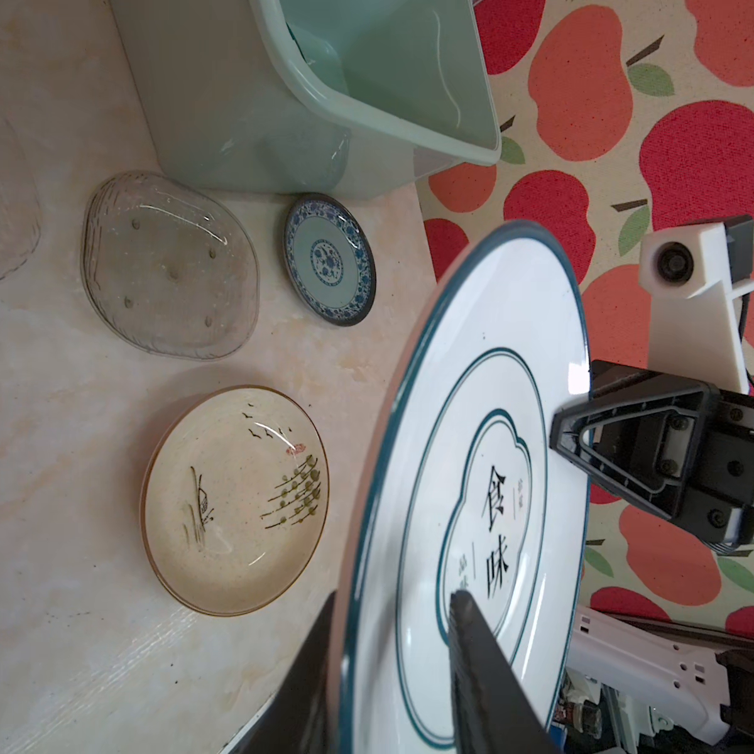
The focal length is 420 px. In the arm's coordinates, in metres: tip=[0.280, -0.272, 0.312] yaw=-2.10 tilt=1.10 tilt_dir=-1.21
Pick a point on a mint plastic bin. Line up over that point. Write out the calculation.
Mint plastic bin: pixel (304, 65)
Where the gripper would land: (398, 612)
Offset right in the image ≈ 0.034 m (measured in the arm's xy plane; from this camera angle, the point appears left of the landing spot)
Offset up in the image ≈ 0.259 m
Image right, in the arm's axes = (cos(yaw), sin(yaw)) = (cos(-2.10), sin(-2.10)) = (-0.505, -0.863)
Image up, in the arm's axes = (-sin(yaw), cos(yaw)) = (0.863, -0.505)
Move = offset right × image right + offset up × image up = 0.034 × (-0.505, -0.863) + 0.259 × (0.863, -0.505) = (0.206, -0.160) m
Target = tip + move = (0.280, -0.272) + (0.206, -0.160) = (0.486, -0.432) m
Distance to move = √(0.206² + (-0.160)²) = 0.261 m
Lined up before the move (within 0.02 m)? 0.261 ≥ 0.02, so no
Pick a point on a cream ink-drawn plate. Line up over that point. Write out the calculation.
Cream ink-drawn plate: pixel (235, 499)
Where the gripper would land: (398, 612)
Offset right in the image ≈ 0.140 m (measured in the arm's xy plane; from this camera angle, the point appears left of the landing spot)
Offset up in the image ≈ 0.030 m
Image right, in the arm's axes = (cos(yaw), sin(yaw)) = (cos(-2.10), sin(-2.10)) = (-0.505, -0.863)
Image up, in the arm's axes = (-sin(yaw), cos(yaw)) = (0.863, -0.505)
Move = offset right × image right + offset up × image up = 0.140 × (-0.505, -0.863) + 0.030 × (0.863, -0.505) = (-0.045, -0.136) m
Target = tip + move = (0.280, -0.272) + (-0.045, -0.136) = (0.235, -0.408) m
Distance to move = √((-0.045)² + (-0.136)²) = 0.143 m
Lined up before the move (within 0.02 m)? 0.143 ≥ 0.02, so no
